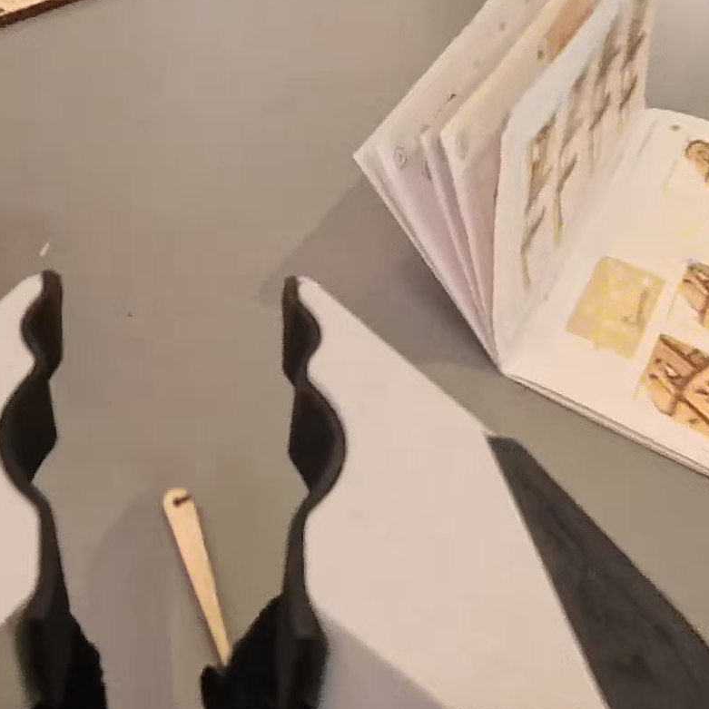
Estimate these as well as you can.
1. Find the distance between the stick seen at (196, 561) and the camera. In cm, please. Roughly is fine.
20
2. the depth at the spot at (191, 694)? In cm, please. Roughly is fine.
18
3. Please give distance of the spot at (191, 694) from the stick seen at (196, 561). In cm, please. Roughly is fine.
3
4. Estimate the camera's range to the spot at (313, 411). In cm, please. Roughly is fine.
11
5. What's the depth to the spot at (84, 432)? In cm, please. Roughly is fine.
22
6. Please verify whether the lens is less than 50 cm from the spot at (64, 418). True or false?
true
